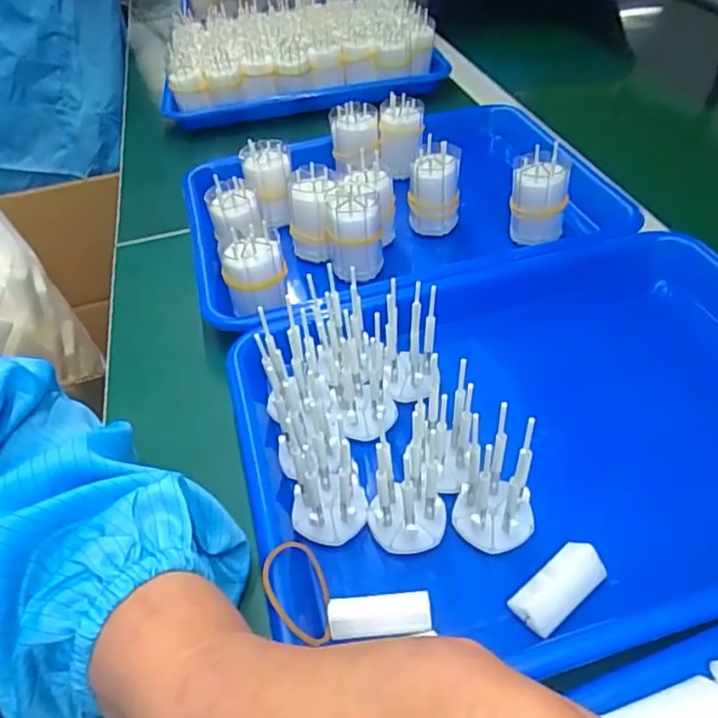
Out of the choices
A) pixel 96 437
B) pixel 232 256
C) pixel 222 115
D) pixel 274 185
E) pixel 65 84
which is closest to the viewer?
pixel 96 437

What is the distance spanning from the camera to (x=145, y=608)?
0.207m

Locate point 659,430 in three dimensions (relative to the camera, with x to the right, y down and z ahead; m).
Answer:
(0.214, 0.051, 0.435)

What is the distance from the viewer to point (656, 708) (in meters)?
0.222

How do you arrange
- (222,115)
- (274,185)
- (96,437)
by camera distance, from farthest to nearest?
(222,115), (274,185), (96,437)

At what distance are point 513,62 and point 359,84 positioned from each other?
54.0 cm

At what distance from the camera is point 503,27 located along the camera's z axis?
3.320ft

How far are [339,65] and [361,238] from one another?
370 millimetres

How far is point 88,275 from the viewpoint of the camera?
2.566 feet

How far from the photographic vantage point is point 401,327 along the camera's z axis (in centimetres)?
41.5

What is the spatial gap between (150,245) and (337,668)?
0.465m

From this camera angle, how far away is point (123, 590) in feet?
0.712

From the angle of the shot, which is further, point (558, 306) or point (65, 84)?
point (65, 84)

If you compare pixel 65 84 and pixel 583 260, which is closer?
pixel 583 260

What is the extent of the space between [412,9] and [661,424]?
1.854ft

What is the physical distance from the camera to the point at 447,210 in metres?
0.486

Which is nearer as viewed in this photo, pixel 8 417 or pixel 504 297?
pixel 8 417

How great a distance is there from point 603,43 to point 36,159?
1004 mm

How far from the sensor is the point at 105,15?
0.960 metres

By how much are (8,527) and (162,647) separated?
0.267ft

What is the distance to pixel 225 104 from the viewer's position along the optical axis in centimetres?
68.0

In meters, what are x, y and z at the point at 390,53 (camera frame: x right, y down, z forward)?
(0.036, -0.347, 0.695)

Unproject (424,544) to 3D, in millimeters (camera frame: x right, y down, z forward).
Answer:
(31, 90, 295)
